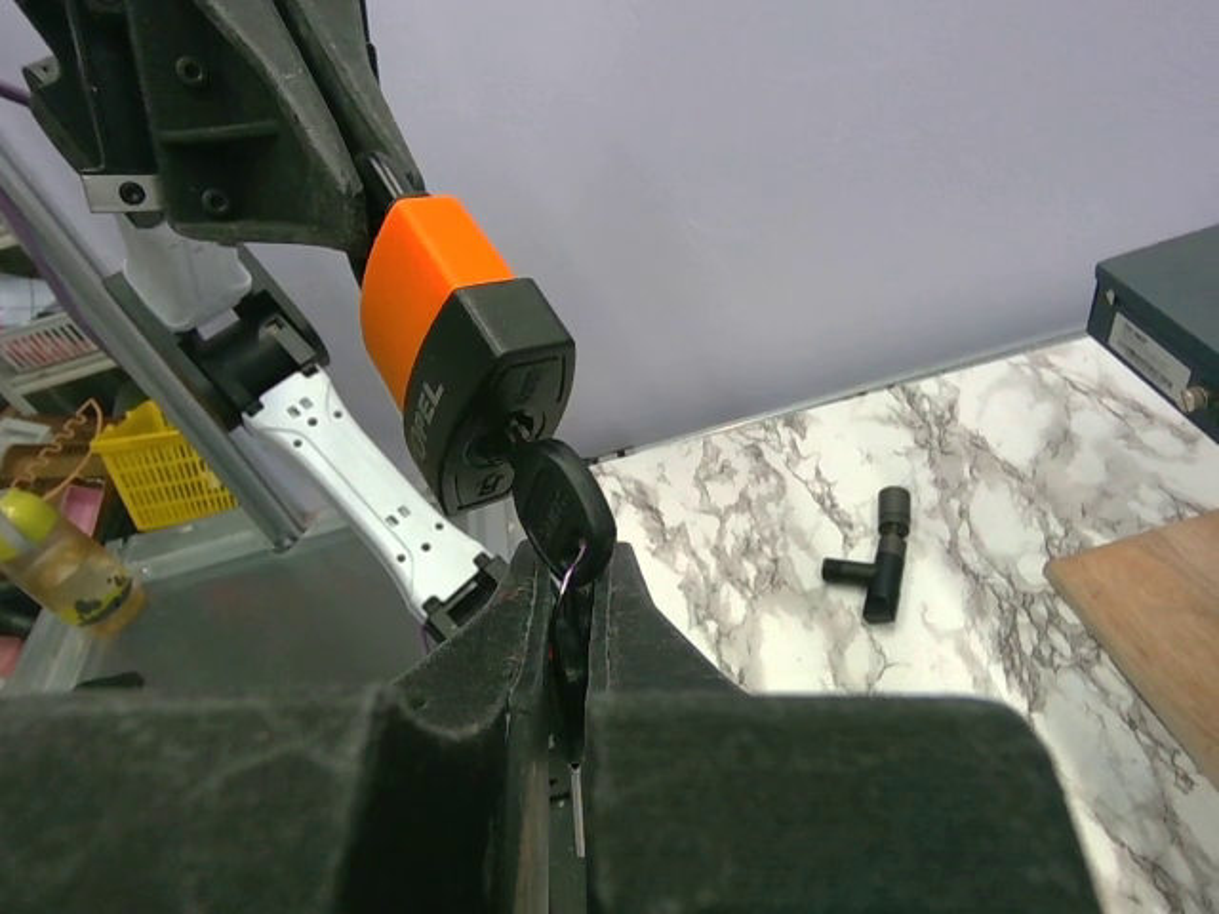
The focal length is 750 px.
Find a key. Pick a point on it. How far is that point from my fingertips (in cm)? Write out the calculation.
Where the fingertips would meet: pixel (583, 560), depth ~ 14.9 cm
Key: pixel (566, 509), depth ~ 11.8 cm
Forward = object depth - fingertip depth = 11.8 - 14.9 = -3.1 cm
Right of the fingertips ~ -0.1 cm
Down from the fingertips ~ -1.2 cm
Total distance = sqrt(forward**2 + right**2 + down**2) = sqrt((-3.1)**2 + (-0.1)**2 + (-1.2)**2) = 3.3 cm
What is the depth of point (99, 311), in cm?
60.4
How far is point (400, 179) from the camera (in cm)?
14.8
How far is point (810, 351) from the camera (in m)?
0.801
